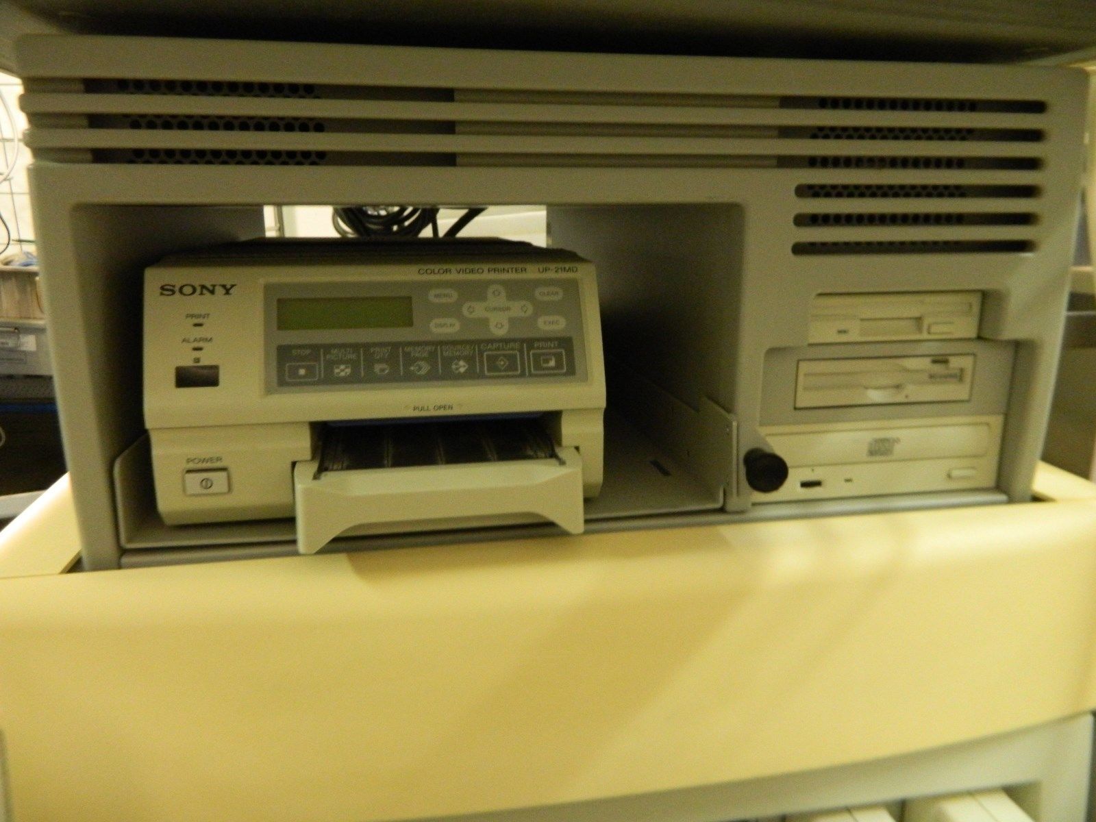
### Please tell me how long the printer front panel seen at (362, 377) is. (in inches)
9.2 inches

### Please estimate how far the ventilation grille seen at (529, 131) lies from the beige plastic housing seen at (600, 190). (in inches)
1.8 inches

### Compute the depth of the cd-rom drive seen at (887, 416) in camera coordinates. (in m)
0.571 meters

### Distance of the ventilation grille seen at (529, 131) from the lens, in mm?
495 millimeters

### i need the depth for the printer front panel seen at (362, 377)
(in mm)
505 millimeters

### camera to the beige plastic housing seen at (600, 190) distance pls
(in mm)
501 millimeters

